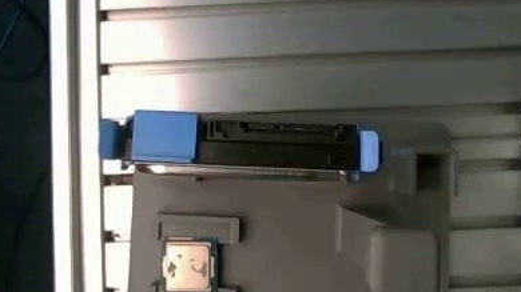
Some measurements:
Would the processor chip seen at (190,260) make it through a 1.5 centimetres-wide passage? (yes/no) No.
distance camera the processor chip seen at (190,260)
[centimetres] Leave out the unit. 34.9
